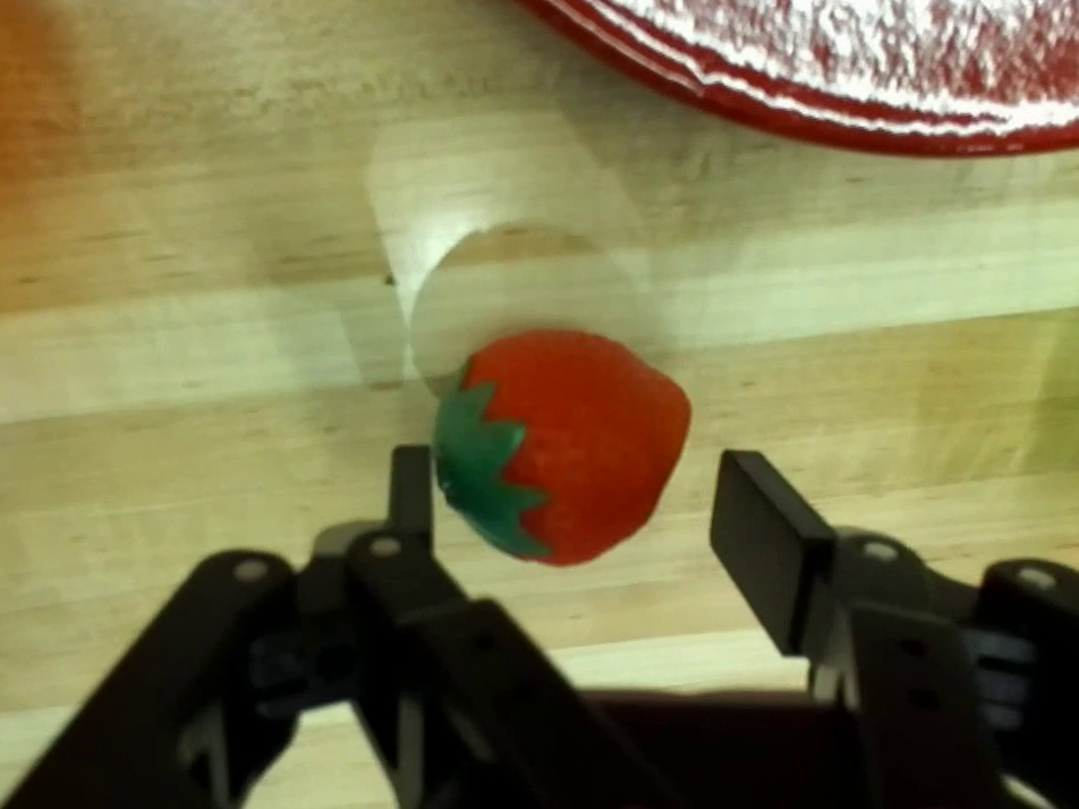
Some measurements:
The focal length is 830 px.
A gripper closing on the strawberry needs an opening of about 44 mm.
The depth of the strawberry is 145 mm.
Of the red plate and the table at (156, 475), nearest the camera position is the red plate.
